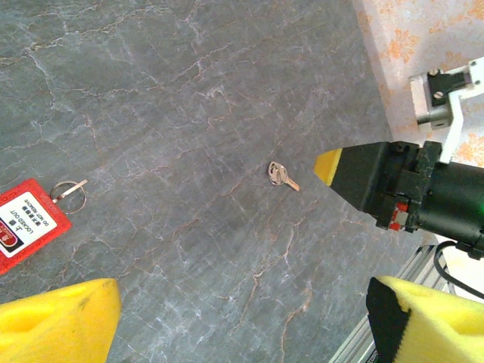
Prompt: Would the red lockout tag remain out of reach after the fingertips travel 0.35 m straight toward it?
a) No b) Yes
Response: a

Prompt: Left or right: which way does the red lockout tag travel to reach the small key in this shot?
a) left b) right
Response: b

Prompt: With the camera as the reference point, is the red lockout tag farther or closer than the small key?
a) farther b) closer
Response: b

